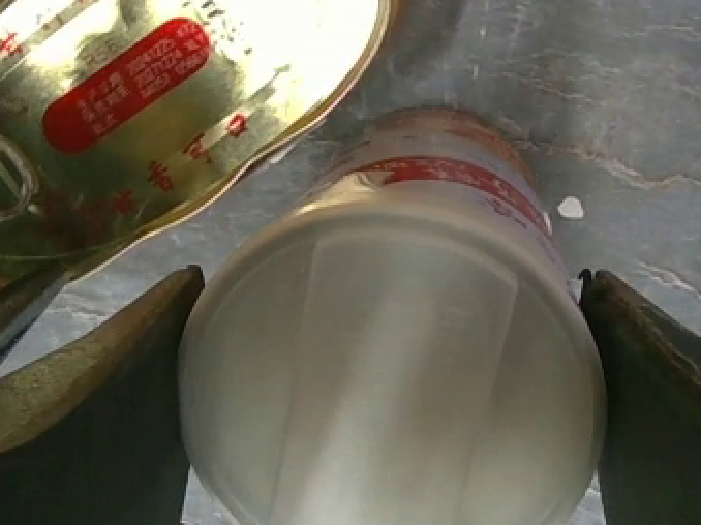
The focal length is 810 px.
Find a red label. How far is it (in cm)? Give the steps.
Location: (170, 52)
Edge pixels: (110, 63), (142, 109)
Span in the image = √((142 − 110)² + (109 − 63)²) = 56 px
Physical span ≈ 1.3 cm
Distance from the camera = focal length × physical span / span in the image = 810 × 1.3 / 56 = 18.8 cm
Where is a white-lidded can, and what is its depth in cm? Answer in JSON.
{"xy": [391, 366], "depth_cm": 11.9}
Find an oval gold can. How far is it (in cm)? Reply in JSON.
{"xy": [199, 19], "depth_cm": 19.2}
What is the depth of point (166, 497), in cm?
12.2
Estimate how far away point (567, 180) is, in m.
0.232
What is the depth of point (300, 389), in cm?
12.1
